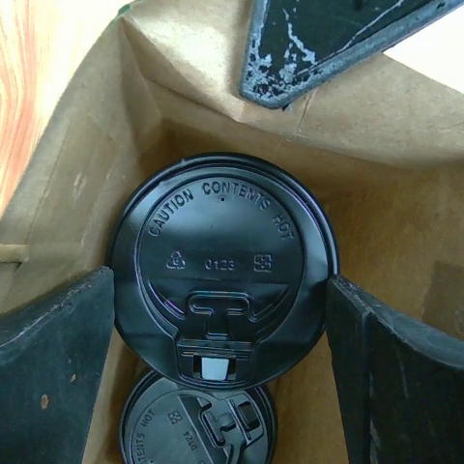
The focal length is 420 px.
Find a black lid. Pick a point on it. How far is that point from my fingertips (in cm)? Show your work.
Where the fingertips would meet: pixel (218, 280), depth ≈ 14.9 cm
Black lid: pixel (223, 261), depth ≈ 14.3 cm
Forward = object depth − fingertip depth = 14.3 − 14.9 = -0.6 cm
Right of the fingertips ≈ 0.2 cm
Down from the fingertips ≈ -0.7 cm
Total distance = √(forward² + right² + down²) = √((-0.6)² + 0.2² + (-0.7)²) = 0.9 cm
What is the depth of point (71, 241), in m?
0.124
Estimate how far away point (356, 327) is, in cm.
10.5
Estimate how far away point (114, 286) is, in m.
0.145
